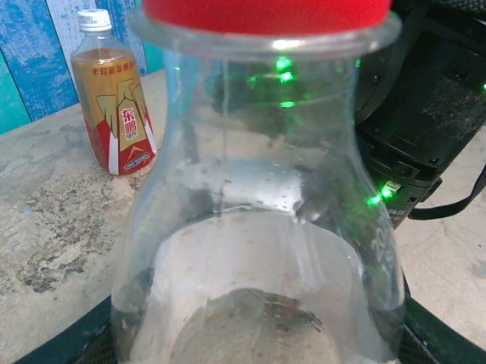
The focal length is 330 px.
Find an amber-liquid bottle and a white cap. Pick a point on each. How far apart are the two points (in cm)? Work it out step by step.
Amber-liquid bottle: at (118, 122), depth ≈ 37.3 cm
White cap: at (93, 19), depth ≈ 33.2 cm
Difference in the image plane ≈ 9.9 cm
Depth difference = 37.3 − 33.2 = 4.1 cm
Total distance = √(difference in the image plane² + depth difference²) = √(9.9² + 4.1²) = 10.7 cm
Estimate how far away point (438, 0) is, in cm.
11.1
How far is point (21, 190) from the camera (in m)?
0.388
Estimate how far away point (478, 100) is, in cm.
12.8
